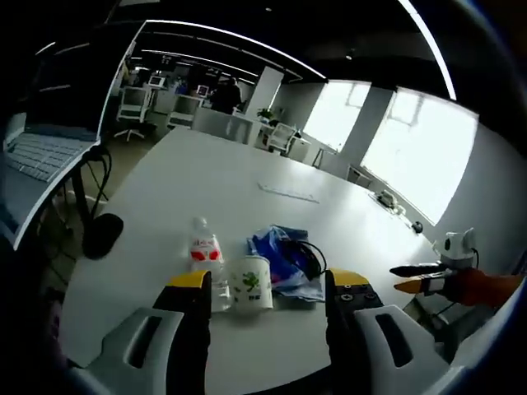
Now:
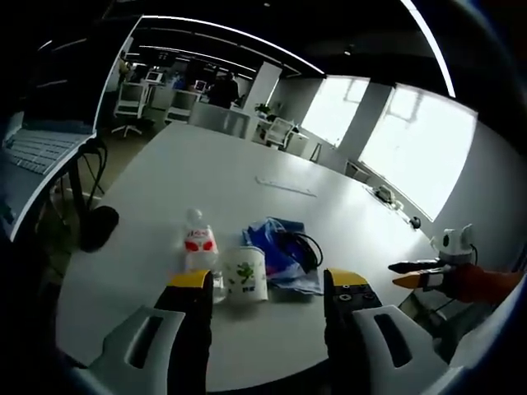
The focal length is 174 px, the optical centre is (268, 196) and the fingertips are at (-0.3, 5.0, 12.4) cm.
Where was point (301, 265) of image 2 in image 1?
[305, 273]
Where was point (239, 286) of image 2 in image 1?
[245, 295]
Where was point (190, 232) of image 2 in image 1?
[196, 241]
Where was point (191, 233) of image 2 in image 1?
[197, 242]
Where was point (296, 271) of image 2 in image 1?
[300, 279]
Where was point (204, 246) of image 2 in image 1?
[210, 256]
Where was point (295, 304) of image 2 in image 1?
[298, 312]
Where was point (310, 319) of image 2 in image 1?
[313, 325]
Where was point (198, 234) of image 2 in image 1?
[204, 244]
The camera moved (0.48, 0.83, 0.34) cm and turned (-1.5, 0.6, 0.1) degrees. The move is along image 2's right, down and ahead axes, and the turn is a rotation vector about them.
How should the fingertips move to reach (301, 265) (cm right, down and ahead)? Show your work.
Same point in image 1: (305, 273)
Lens distortion: small
Without the rotation = (305, 273) rotated by (1.5, -0.6, -0.1) degrees = (303, 267)
Parallax in x = 303 − 301 = 2 px, too small to triangulate
Depth by eye ≈ 34.0 cm
Right of the camera ≈ 6.9 cm
Down from the camera ≈ 14.5 cm
Offset = (right, down, depth) − fingertips = (6.9, 14.5, 34.0) − (-0.3, 5.0, 12.4) = (7.2, 9.5, 21.6) cm
Is that point where the fingertips would close? no
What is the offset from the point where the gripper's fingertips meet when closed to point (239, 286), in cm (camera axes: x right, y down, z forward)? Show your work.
Same point in image 1: (245, 295)
Lens distortion: too large to triangulate
Depth by eye ≈ 20.9 cm
Right of the camera ≈ -4.0 cm
Down from the camera ≈ 12.1 cm
Offset = (right, down, depth) − fingertips = (-4.0, 12.1, 20.9) − (-0.3, 5.0, 12.4) = (-3.7, 7.1, 8.5) cm
Is that point where the fingertips would close? no
